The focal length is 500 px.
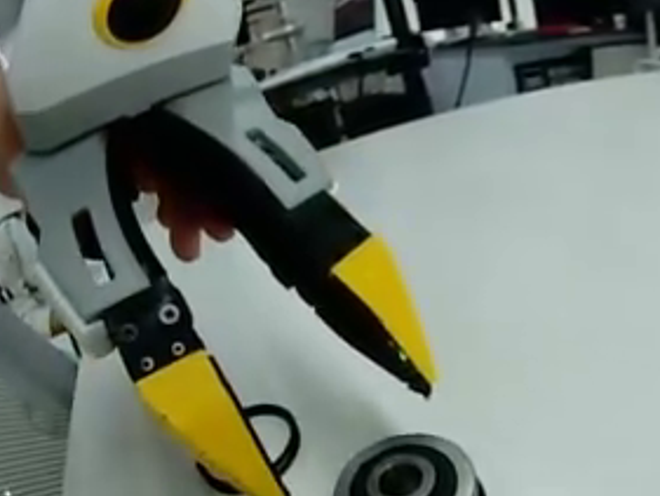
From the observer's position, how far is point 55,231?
0.128 metres

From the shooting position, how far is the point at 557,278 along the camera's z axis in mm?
226

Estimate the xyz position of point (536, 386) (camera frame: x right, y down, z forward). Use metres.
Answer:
(0.076, 0.051, 0.167)

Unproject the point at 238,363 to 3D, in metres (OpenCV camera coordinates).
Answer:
(-0.046, 0.055, 0.238)

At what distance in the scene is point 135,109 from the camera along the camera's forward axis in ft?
0.476

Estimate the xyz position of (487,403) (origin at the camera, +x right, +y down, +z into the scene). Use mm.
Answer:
(56, 56, 167)

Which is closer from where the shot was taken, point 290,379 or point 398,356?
point 398,356

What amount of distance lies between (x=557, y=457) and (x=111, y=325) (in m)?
0.139

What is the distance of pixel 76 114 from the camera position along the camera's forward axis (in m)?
0.127

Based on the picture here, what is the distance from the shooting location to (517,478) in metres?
0.133

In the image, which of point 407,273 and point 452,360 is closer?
point 452,360

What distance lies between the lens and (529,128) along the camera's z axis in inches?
19.78

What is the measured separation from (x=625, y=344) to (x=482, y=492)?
9.3cm

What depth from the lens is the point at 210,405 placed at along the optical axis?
4.70 inches

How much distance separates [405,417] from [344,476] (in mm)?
46

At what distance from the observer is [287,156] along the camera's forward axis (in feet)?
0.529

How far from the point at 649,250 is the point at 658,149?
0.207 metres

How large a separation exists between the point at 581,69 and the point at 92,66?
225.6cm

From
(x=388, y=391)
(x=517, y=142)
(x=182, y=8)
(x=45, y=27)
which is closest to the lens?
(x=45, y=27)

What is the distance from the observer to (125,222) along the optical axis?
0.454 ft

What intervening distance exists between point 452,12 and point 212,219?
2564 mm

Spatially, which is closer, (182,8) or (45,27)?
(45,27)

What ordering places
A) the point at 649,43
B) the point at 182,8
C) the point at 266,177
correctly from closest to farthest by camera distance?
the point at 182,8, the point at 266,177, the point at 649,43
